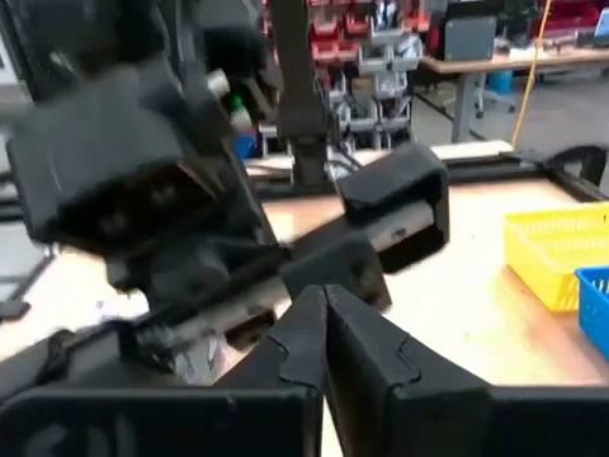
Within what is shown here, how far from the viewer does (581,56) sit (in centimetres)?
202.8

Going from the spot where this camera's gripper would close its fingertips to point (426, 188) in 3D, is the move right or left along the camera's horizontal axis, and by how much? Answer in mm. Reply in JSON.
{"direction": "right", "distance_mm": 36}

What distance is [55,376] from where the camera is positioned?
135 mm

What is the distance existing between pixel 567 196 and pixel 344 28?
5.783 ft

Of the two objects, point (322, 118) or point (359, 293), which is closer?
point (359, 293)

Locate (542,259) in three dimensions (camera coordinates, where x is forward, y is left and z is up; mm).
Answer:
(385, -217, -28)

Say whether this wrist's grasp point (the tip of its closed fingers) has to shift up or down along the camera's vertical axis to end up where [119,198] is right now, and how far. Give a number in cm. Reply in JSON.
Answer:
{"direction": "up", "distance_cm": 2.8}

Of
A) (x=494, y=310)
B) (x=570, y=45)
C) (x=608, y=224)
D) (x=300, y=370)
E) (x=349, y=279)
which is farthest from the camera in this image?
(x=570, y=45)

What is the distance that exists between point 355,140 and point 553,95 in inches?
115.39

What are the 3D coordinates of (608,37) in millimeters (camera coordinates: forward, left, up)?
(2240, -1597, 1007)

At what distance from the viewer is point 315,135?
597 millimetres

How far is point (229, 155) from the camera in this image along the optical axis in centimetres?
14.5

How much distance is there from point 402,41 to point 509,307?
1922 mm

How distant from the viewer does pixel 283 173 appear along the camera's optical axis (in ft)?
2.237

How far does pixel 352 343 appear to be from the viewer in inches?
3.00

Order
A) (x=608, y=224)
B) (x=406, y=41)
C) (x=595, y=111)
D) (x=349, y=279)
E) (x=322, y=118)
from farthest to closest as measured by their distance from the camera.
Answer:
(x=595, y=111) → (x=406, y=41) → (x=322, y=118) → (x=608, y=224) → (x=349, y=279)

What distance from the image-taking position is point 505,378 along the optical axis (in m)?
0.336

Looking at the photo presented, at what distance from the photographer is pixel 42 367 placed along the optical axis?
5.31 inches

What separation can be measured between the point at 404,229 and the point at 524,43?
101.14 inches

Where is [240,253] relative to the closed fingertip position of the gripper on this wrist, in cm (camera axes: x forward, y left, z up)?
(3.7, 2.7, 1.0)

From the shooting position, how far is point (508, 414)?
0.035 metres

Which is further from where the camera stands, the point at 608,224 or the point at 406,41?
the point at 406,41

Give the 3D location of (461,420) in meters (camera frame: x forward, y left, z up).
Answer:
(0.040, -0.015, -0.019)

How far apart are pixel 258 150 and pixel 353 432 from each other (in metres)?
2.281

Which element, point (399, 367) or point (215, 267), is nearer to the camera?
point (399, 367)

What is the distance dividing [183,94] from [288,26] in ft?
1.346

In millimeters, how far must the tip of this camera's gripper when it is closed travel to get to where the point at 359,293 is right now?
29
